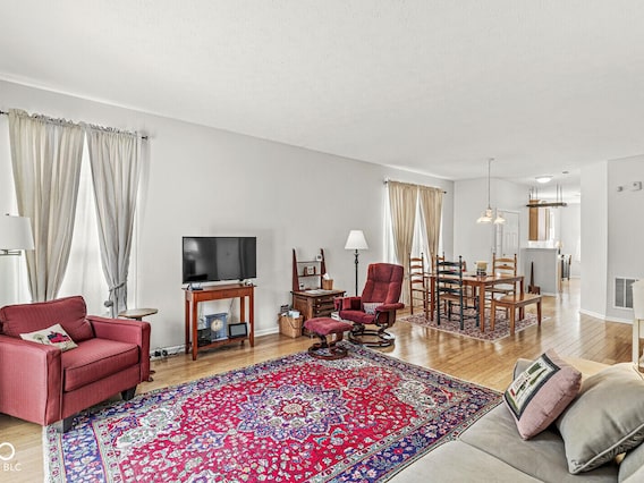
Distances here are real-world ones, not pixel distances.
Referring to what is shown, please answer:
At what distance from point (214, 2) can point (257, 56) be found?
0.63m

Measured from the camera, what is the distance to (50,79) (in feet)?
10.8

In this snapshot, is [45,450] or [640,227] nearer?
[45,450]

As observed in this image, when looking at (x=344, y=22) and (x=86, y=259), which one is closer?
(x=344, y=22)

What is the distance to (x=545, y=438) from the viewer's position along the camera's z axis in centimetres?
170

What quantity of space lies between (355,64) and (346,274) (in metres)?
3.97

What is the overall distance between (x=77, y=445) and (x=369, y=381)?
7.54 ft

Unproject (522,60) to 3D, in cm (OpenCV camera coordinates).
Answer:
(152, -137, 282)

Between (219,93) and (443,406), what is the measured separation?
3409 mm

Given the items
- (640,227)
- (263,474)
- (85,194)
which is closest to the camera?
(263,474)

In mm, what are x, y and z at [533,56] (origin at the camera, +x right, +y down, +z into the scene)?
(1560, -1370, 2746)

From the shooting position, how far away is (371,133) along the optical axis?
4825 mm

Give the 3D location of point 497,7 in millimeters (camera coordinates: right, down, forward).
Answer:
(1020, -1366, 2165)

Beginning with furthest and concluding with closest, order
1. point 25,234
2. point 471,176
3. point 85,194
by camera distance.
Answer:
1. point 471,176
2. point 85,194
3. point 25,234

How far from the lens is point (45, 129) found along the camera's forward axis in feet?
11.3

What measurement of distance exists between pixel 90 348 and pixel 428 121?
4.08m

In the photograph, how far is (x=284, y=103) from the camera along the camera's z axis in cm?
376

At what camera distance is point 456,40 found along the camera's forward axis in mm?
2537

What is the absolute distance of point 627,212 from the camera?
19.7 ft

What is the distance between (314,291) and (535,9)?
4031 millimetres

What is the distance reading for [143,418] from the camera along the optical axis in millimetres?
2741

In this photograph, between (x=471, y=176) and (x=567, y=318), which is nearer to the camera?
(x=567, y=318)

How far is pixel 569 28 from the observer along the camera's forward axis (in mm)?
2385
